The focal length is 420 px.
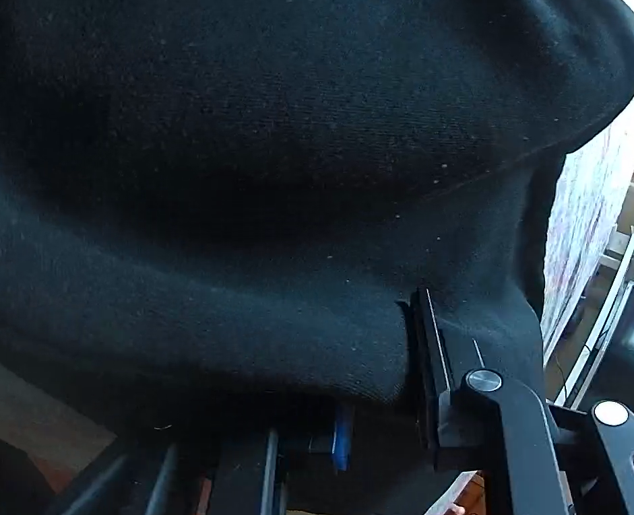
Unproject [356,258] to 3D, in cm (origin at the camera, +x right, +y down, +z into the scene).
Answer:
(1.0, 0.0, 10.1)

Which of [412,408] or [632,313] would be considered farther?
[632,313]

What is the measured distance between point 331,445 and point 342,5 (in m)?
0.084

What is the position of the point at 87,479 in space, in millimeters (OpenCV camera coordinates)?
(-44, 42, 59)

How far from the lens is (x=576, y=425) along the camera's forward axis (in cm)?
7.0

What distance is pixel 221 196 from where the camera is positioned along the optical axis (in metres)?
0.076

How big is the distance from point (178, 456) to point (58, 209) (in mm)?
52

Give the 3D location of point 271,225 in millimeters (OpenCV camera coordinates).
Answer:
(-9, -6, 84)

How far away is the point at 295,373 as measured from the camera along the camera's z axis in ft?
0.258

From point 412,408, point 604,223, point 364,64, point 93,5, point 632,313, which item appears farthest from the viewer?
point 632,313

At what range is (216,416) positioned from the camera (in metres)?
0.080

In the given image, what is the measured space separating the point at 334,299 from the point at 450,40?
0.210 ft

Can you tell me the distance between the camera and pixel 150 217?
74 mm

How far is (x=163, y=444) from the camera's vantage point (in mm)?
73

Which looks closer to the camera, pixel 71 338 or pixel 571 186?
pixel 71 338

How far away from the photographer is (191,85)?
6.2cm

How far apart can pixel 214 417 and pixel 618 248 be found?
2309mm

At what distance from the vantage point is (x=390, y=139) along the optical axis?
0.076 m

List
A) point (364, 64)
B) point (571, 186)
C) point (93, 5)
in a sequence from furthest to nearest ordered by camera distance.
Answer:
point (571, 186)
point (364, 64)
point (93, 5)

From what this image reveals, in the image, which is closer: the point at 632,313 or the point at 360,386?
the point at 360,386

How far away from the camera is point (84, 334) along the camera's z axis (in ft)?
0.203

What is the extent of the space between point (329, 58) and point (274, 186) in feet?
0.084
